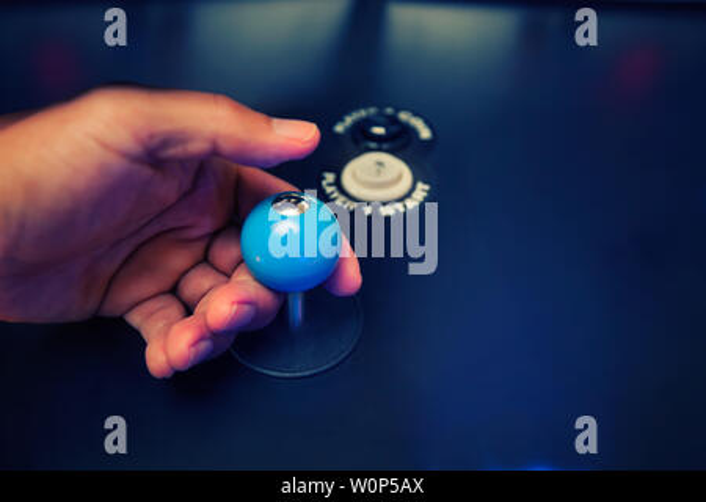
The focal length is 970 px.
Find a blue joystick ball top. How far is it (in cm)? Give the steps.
Pixel: (291, 242)
Opposite edges: (267, 286), (314, 198)
Apparent size = √((314 − 267)² + (286 − 198)²) = 100 px
Physical size ≈ 3.5 cm
Distance from the camera = focal length × physical size ÷ apparent size = 970 × 3.5 ÷ 100 = 34.0 cm
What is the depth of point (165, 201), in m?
0.396
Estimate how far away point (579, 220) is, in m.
0.411
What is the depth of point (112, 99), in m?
0.353
